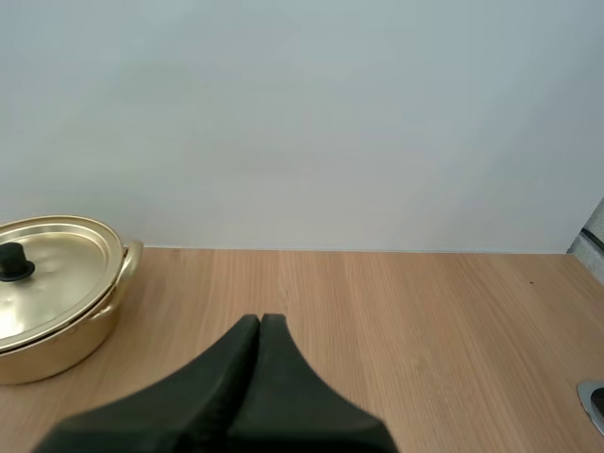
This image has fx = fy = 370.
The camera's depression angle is 37 degrees.
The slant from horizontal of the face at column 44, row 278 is 5 degrees.
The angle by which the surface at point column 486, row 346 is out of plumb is 90 degrees.
